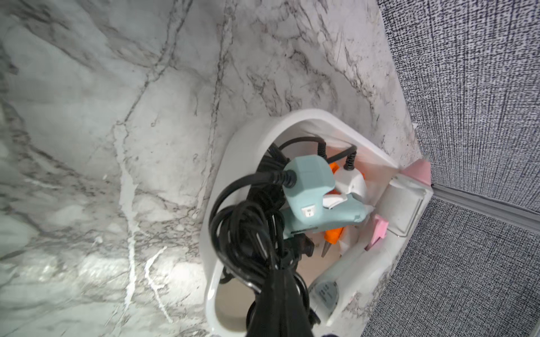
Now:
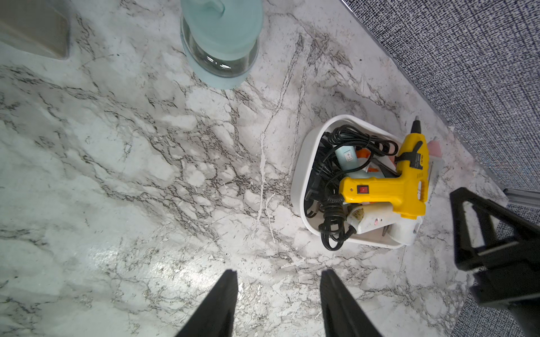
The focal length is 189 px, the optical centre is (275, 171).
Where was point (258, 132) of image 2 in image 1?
[108, 120]
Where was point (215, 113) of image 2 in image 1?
out of view
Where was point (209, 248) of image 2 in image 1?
out of view
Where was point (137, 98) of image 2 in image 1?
out of view
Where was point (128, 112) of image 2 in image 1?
out of view
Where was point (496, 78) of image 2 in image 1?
[489, 75]
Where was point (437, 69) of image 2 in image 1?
[428, 46]
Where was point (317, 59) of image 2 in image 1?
out of view
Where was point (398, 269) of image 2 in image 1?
hidden
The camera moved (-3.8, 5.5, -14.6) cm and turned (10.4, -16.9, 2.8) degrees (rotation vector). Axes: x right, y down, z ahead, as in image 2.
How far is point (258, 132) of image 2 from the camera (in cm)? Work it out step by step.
In image 1: (108, 120)
Lens distortion: small
With the camera's turn undone = (108, 120) rotated by (-10.4, 16.9, -2.8) degrees = (190, 167)
Parallax in x = 190 - 258 = -68 px
Pixels from centre = 190 - 275 = -85 px
Depth = (focal length * move right - pixels from centre * move ahead) / parallax = (189 * (-3.8) - (-85) * (-14.6)) / (-68) = (-718.2 - 1241) / (-68) = -1959.2 / (-68) = 28.8 cm
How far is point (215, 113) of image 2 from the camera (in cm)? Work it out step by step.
In image 1: out of view, so can't triangulate
Depth ≈ 25.9 cm
